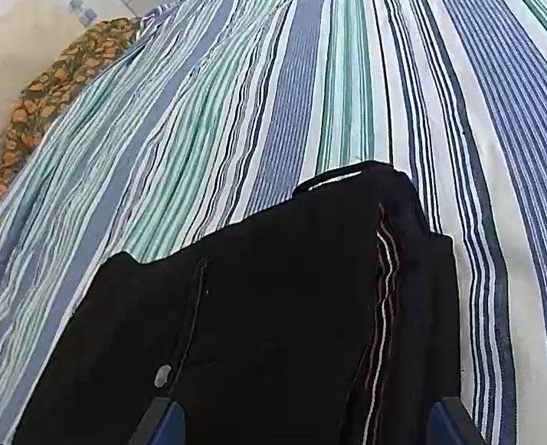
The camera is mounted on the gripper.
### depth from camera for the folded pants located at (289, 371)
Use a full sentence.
From where the picture was taken, the folded pants located at (289, 371) is about 160 millimetres away.

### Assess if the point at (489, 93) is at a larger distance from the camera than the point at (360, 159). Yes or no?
no

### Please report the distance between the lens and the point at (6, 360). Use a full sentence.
The point at (6, 360) sits 545 millimetres from the camera.

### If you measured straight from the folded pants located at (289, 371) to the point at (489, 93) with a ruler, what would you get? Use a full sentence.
The Euclidean distance from the folded pants located at (289, 371) to the point at (489, 93) measures 232 millimetres.

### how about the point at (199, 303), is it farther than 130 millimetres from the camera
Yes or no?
yes

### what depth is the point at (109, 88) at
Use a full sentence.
The estimated depth of the point at (109, 88) from the camera is 1204 millimetres.

